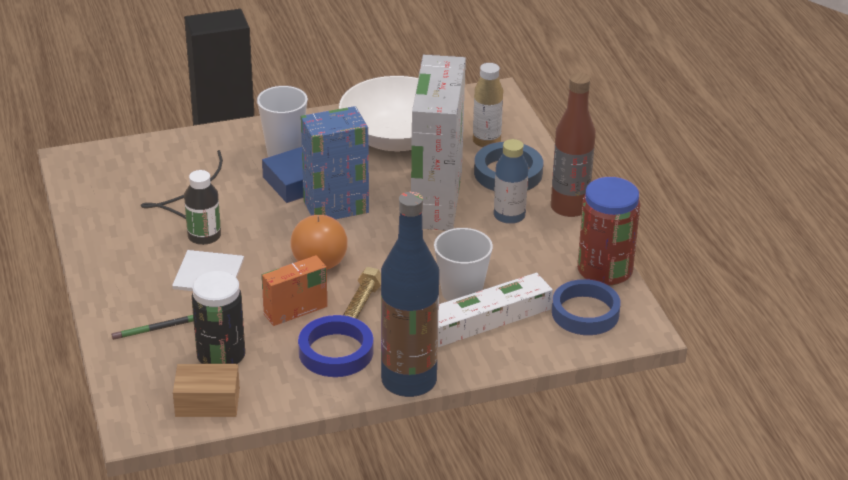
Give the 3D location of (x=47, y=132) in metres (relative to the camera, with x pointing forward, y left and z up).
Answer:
(4.405, 0.972, 0.278)

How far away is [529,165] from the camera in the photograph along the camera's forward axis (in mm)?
2719

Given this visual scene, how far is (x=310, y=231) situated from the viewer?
2.460 metres

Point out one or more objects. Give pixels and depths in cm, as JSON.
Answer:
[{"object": "box", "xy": [294, 290], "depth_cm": 238.5}]

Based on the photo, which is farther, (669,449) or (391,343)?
(669,449)

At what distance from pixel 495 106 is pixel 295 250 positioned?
452mm

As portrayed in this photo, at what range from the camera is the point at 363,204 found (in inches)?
102.59

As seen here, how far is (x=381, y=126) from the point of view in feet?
9.200

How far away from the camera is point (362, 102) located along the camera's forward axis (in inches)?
110.80

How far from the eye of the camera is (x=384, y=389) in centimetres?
230.1

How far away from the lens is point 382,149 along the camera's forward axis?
107.35 inches

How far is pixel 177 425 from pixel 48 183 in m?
0.604

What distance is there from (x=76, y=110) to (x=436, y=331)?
2.467m

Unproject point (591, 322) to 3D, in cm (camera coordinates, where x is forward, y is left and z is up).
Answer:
(238.2, -23.4, -11.5)

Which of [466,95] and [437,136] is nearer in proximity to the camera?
[437,136]

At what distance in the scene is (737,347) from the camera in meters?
3.764

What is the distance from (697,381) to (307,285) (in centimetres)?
150.4

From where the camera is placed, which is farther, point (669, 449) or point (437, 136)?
point (669, 449)
